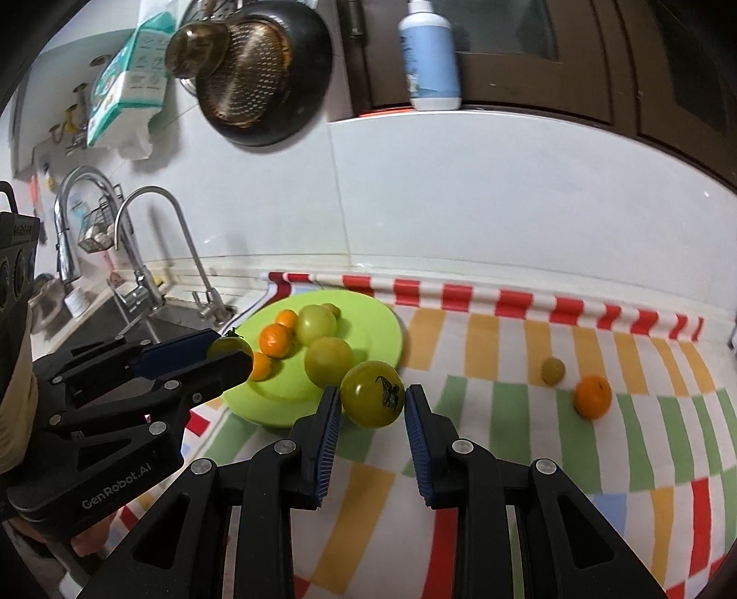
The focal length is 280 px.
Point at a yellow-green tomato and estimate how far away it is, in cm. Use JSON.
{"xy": [372, 390], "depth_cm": 11.2}
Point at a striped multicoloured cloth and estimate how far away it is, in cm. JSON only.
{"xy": [469, 375], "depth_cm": 27.5}
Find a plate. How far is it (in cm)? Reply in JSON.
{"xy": [288, 396], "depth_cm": 27.4}
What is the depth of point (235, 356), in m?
0.131
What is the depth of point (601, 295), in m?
0.281
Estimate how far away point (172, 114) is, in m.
0.318
